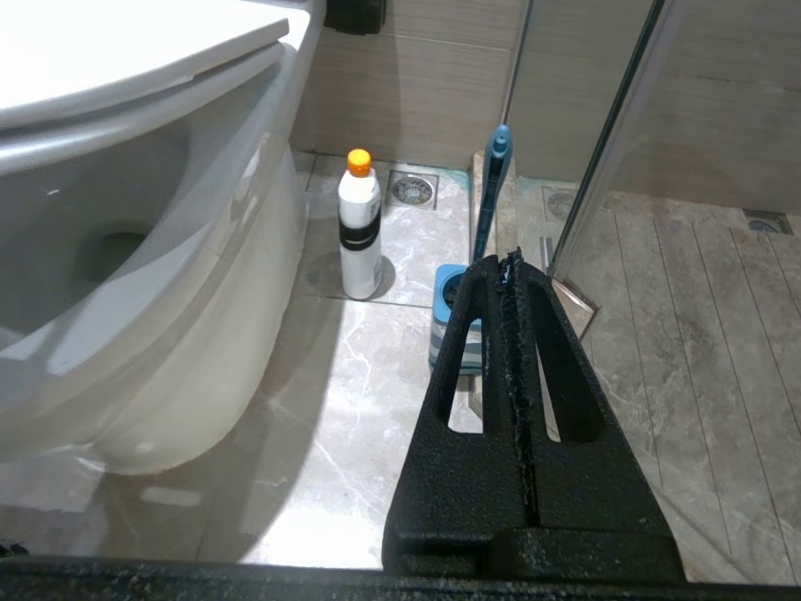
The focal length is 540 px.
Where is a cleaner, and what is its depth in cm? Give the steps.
Pixel: (358, 226)
Edge pixels: (339, 224), (380, 224)
Size in pixels = 380 - 339 = 41 px
Actual size ≈ 6.1 cm
Distance = focal length × actual size / size in pixels = 540 × 6.1 / 41 = 80.3 cm
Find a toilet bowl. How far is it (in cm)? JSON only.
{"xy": [81, 333], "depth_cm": 39.0}
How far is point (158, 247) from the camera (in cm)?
44.5
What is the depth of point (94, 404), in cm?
43.3
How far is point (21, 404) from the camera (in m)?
0.362
